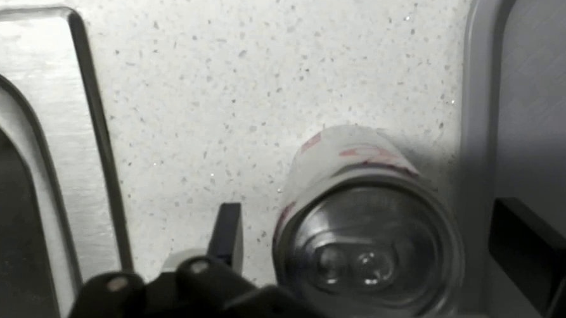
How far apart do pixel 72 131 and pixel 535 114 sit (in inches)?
8.98

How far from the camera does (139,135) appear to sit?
23.8 cm

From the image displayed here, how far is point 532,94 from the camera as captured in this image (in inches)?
8.51

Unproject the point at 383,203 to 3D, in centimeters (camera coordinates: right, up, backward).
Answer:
(2.9, -1.3, -13.3)

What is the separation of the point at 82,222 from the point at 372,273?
17.6 cm

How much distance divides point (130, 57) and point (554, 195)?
21.8 cm

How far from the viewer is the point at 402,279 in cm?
13.5

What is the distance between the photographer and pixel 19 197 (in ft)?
1.273

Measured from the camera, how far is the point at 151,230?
0.812 feet

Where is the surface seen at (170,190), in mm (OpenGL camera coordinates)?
(-59, -17, -242)

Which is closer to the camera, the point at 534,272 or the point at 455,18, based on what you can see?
the point at 534,272

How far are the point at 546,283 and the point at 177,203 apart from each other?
173mm

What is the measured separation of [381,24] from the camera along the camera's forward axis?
8.58 inches

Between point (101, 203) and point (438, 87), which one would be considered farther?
point (101, 203)

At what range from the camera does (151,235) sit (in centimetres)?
24.8

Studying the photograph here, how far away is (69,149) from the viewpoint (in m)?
0.241

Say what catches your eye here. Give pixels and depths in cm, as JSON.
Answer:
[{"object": "grey can", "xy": [358, 149], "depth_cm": 16.7}]

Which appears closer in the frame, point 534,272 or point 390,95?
point 534,272
